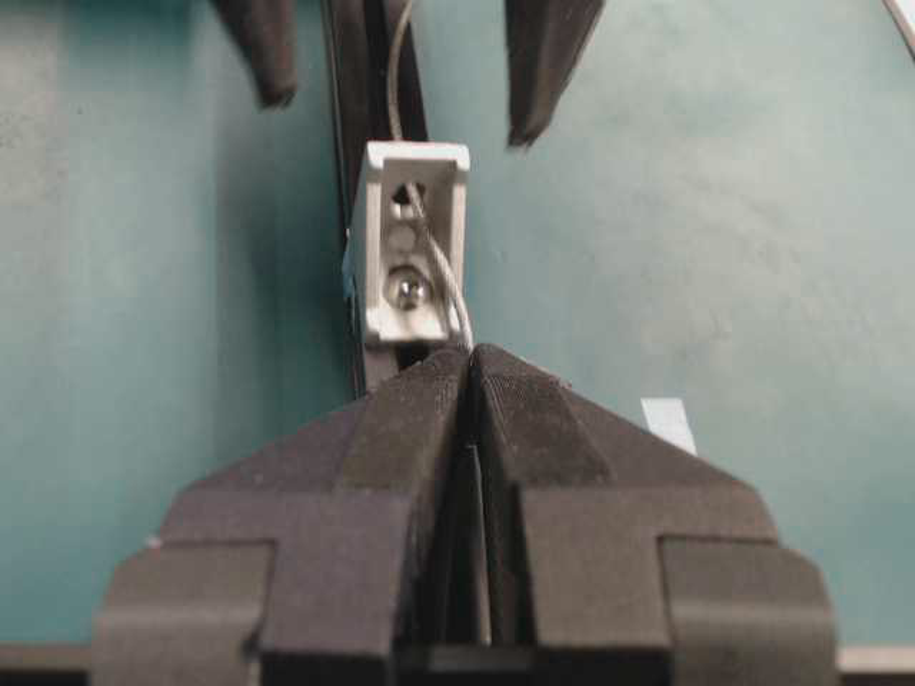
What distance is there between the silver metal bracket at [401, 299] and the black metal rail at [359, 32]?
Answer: Looks like 8.5 centimeters.
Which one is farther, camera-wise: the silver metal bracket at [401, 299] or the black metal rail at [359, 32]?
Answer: I'd go with the black metal rail.
